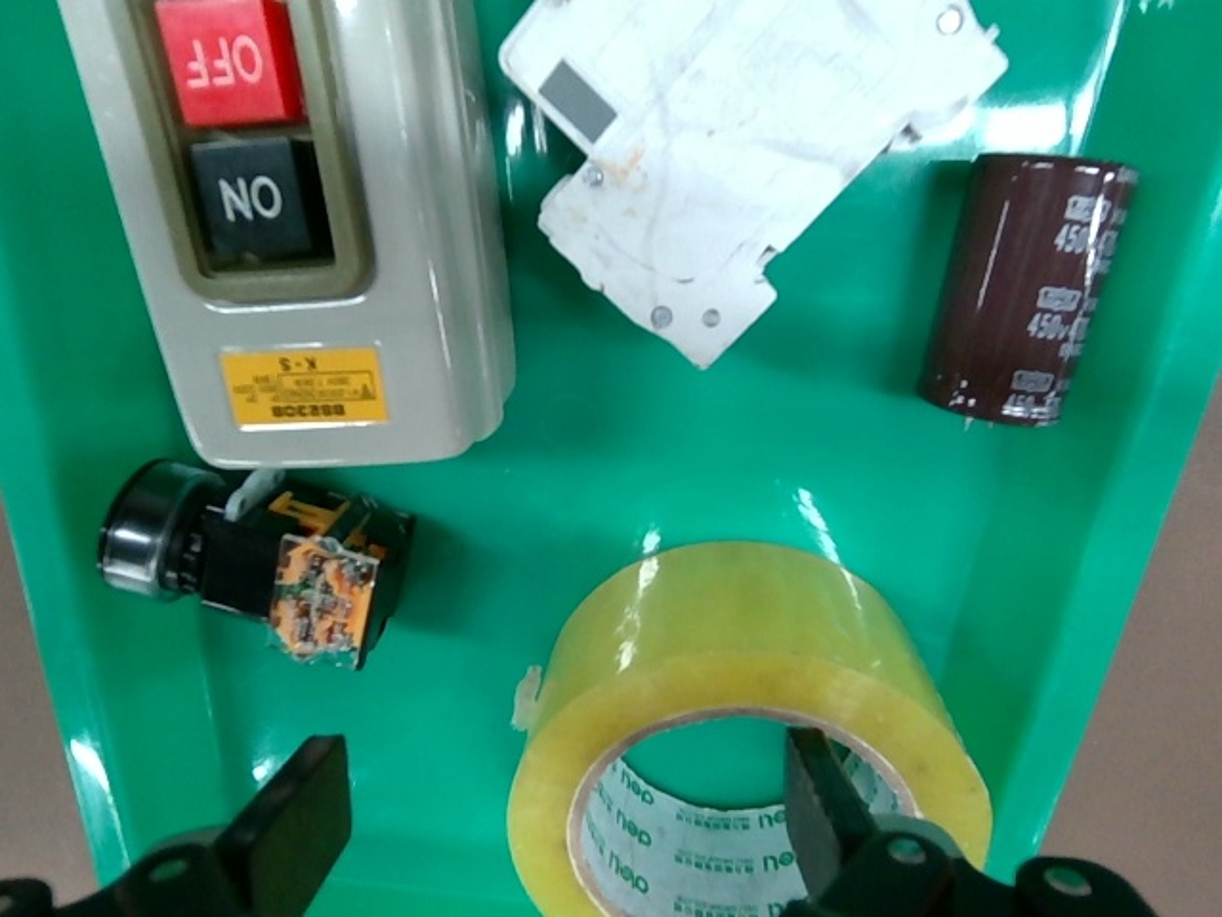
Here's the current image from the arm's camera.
Input: If the camera were centred on the dark capacitor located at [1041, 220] and should pan to centre the tape, which pan direction would be an error, right or left?
a) right b) left
Output: a
Input: If the dark capacitor were dragged vertically to the bottom of the photo, would the bottom-left quarter contain it?
a) yes b) no
Output: b
